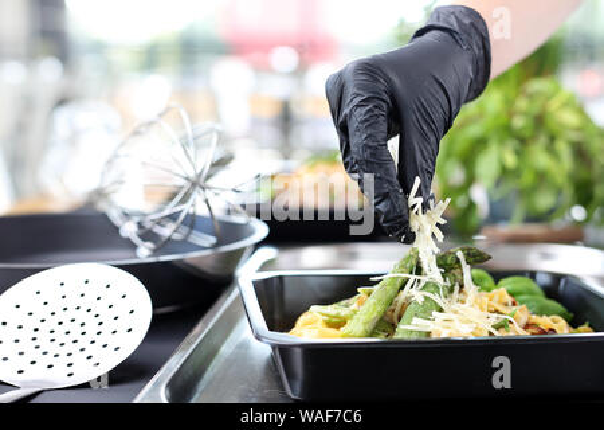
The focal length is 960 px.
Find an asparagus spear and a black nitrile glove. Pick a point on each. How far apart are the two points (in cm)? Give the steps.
Asparagus spear: pixel (380, 300), depth ≈ 58.8 cm
Black nitrile glove: pixel (407, 106), depth ≈ 60.7 cm
Gap across the image ≈ 12.2 cm
Depth gap = 60.7 - 58.8 = 1.9 cm
Total distance = sqrt(gap across the image^2 + depth gap^2) = sqrt(12.2^2 + 1.9^2) = 12.3 cm
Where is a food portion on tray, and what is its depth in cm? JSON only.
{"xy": [439, 296], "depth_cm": 60.5}
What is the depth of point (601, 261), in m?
0.884
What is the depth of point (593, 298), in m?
0.634
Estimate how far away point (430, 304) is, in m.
0.590
